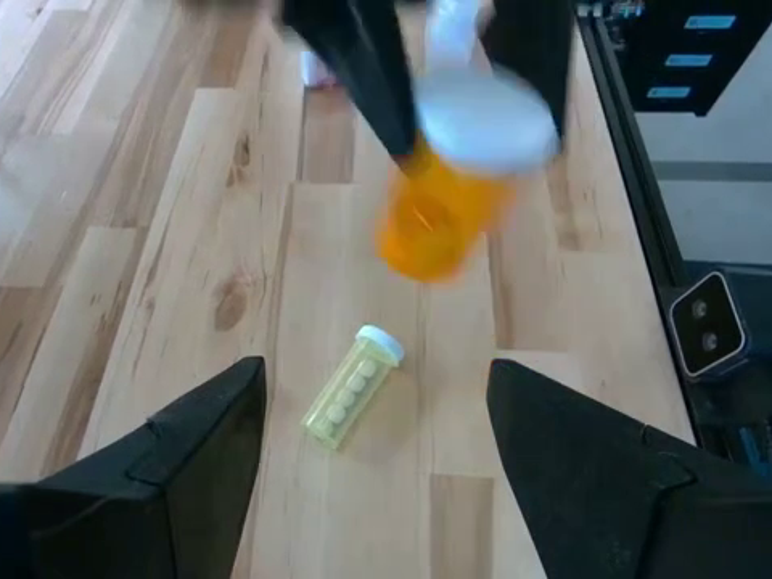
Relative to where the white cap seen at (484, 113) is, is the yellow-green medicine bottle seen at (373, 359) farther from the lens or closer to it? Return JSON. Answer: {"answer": "farther"}
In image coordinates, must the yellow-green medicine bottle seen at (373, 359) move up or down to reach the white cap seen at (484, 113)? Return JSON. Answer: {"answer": "up"}
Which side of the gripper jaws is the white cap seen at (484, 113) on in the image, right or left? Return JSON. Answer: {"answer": "right"}
